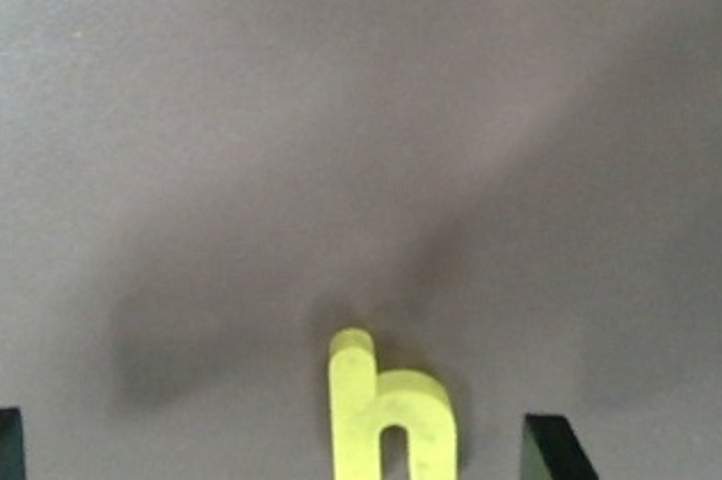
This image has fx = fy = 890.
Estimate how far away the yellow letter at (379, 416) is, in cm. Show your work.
Real span: about 2.2 cm
Endpoints: (332, 419), (453, 413)
Span in pixels = sqrt((453 - 332)^2 + (419 - 413)^2) = 121 px
Depth = focal length * real span / span in pixels = 890 * 2.2 / 121 = 16.2 cm
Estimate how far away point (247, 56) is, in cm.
15.6
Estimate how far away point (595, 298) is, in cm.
16.5
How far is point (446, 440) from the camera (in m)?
0.164
